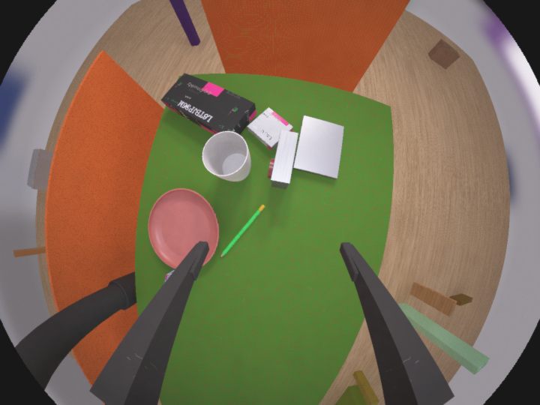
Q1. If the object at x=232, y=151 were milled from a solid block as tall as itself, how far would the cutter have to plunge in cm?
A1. 9.0 cm.

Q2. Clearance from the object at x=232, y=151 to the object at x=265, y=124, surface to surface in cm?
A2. 4.2 cm.

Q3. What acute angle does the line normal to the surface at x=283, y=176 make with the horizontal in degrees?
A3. 90°.

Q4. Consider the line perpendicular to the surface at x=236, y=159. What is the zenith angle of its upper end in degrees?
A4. 0°.

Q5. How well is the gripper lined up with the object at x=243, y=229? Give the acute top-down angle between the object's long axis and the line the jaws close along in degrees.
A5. 50°.

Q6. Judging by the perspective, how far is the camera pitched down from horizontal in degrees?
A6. 87°.

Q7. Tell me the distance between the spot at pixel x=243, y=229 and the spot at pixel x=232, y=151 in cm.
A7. 15.3 cm.

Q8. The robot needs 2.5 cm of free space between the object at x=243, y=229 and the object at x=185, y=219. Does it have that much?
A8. Nope.

